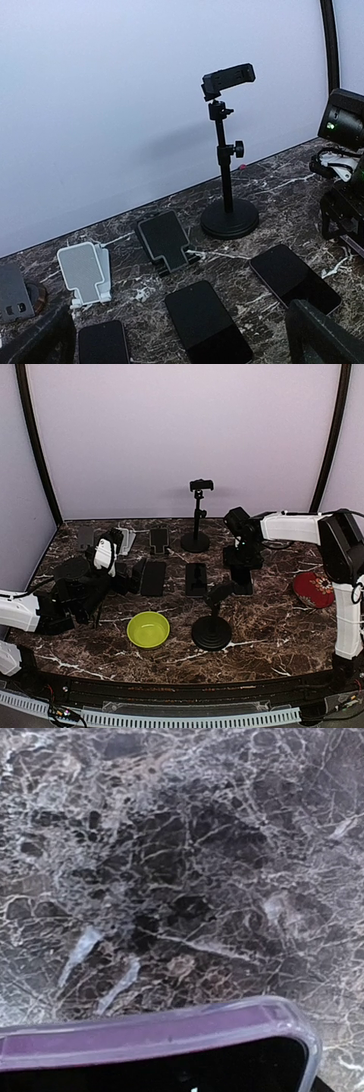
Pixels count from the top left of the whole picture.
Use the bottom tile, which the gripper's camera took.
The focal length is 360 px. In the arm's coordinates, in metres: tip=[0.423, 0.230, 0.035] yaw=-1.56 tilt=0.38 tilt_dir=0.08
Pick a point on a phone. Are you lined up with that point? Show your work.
Phone: at (137, 1070)
Going straight down, the gripper lands at: (150, 1051)
Gap right in the picture: about -0.001 m
Gap up in the picture: about 0.023 m (as if seen from straight overhead; perspective puts the point's pixel below the landing spot)
Picture right, in the arm's axes = (cos(yaw), sin(yaw)) = (cos(-1.56), sin(-1.56)) = (0.011, -1.000)
Picture up, in the arm's axes = (-sin(yaw), cos(yaw)) = (1.000, 0.011)
Move = gap right * picture right + gap up * picture up = -0.001 * (0.011, -1.000) + 0.023 * (1.000, 0.011) = (0.023, 0.001) m
Target = tip + move = (0.423, 0.230) + (0.023, 0.001) = (0.446, 0.231) m
Length of the move = sqrt(0.023^2 + 0.001^2) = 0.023 m
Lined up (within 0.02 m)? 0.023 >= 0.02, so no
